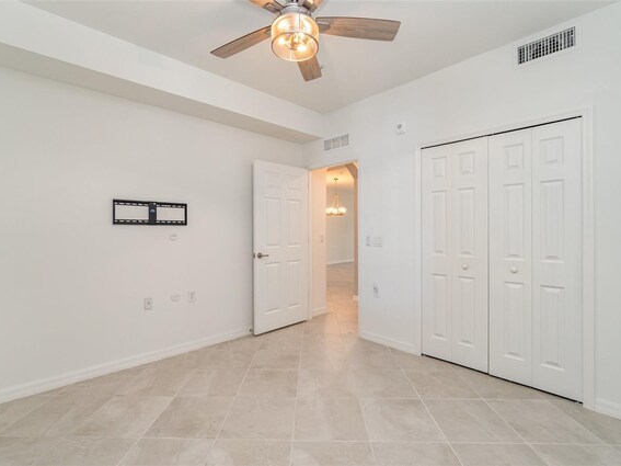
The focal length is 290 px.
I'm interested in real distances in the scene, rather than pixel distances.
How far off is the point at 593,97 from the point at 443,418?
2.48 m

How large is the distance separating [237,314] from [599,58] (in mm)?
3982

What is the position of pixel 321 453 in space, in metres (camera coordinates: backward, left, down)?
(-1.65, -0.06, 1.27)

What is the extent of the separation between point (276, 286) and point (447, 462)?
2.50m

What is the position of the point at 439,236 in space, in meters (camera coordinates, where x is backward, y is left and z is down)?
(-2.83, -1.28, 0.03)

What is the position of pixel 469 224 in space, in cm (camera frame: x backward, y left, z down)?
(-264, -147, -8)

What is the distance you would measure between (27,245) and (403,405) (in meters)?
3.15

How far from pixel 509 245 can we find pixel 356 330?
204 centimetres

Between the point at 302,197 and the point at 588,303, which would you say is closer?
the point at 588,303

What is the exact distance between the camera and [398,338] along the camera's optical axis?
3117 millimetres

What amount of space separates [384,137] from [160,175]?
2445mm

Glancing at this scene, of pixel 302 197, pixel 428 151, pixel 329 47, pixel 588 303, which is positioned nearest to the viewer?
pixel 588 303

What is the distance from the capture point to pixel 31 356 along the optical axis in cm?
228

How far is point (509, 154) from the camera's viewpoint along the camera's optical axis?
2.41 m

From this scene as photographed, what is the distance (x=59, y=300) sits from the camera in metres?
2.41

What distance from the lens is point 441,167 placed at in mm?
2822

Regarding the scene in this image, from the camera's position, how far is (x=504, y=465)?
5.05ft

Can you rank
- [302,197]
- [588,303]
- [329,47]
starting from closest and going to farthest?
[588,303] → [329,47] → [302,197]

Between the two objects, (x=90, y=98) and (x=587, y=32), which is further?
(x=90, y=98)

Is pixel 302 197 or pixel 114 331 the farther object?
pixel 302 197

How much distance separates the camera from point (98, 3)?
2.00 meters

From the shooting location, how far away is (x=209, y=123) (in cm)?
330

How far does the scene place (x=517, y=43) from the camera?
7.67 feet
